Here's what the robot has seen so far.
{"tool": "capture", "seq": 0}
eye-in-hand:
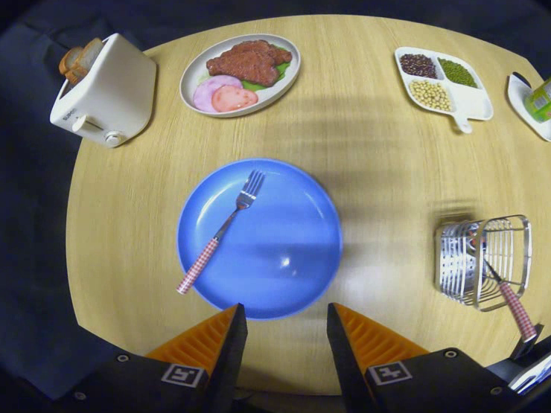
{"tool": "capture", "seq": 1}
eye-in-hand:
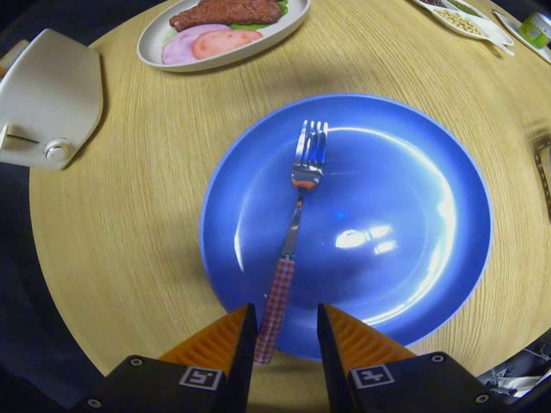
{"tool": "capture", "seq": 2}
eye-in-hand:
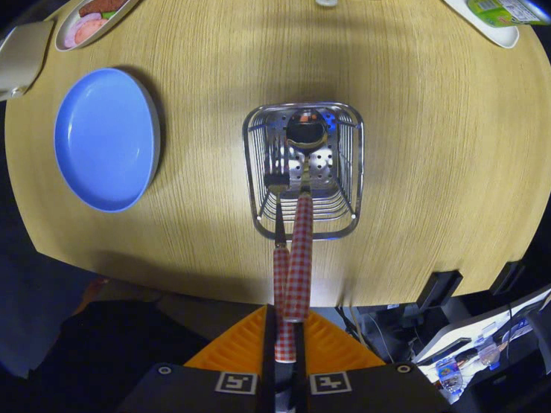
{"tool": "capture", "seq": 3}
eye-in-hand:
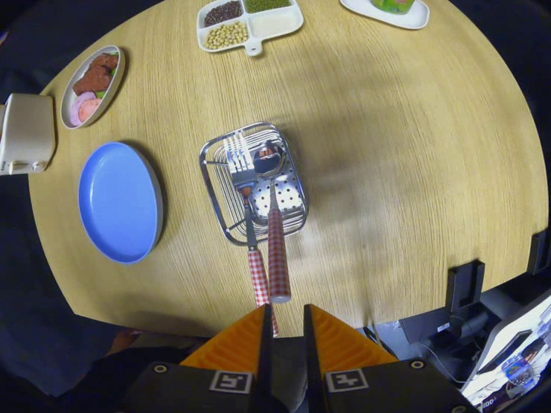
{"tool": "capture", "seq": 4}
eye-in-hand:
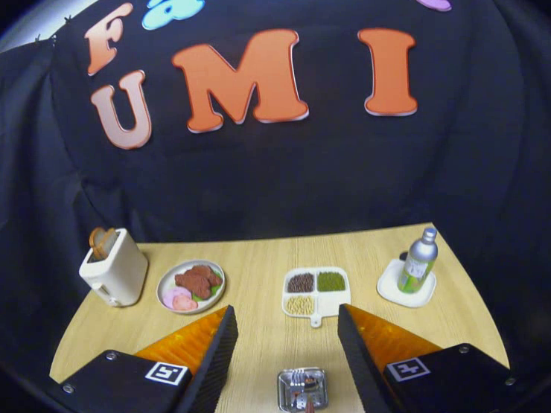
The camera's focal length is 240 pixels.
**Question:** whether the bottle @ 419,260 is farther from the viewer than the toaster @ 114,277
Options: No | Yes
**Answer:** No

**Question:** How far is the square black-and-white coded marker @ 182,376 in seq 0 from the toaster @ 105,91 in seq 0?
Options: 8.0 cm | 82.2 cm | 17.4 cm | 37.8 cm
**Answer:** 37.8 cm

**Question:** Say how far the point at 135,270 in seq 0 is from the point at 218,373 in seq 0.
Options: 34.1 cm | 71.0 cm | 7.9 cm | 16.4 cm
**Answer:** 34.1 cm

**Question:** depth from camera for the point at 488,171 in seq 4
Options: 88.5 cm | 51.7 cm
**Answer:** 51.7 cm

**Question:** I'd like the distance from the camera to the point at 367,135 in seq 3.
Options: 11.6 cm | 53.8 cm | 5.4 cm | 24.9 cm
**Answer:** 24.9 cm

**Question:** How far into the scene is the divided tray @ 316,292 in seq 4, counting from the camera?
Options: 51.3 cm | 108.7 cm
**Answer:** 51.3 cm

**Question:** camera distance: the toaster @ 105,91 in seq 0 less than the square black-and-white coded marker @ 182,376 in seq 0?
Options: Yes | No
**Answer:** No

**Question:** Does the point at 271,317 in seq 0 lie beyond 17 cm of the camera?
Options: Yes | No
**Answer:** Yes

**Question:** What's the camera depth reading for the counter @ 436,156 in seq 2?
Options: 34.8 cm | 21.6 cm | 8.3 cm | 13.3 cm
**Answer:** 21.6 cm

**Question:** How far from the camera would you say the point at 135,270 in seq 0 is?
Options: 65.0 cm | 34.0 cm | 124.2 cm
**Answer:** 34.0 cm

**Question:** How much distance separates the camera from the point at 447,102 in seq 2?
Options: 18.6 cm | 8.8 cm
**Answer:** 18.6 cm

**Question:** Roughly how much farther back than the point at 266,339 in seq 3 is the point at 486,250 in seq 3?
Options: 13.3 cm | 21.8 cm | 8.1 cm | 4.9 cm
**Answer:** 13.3 cm

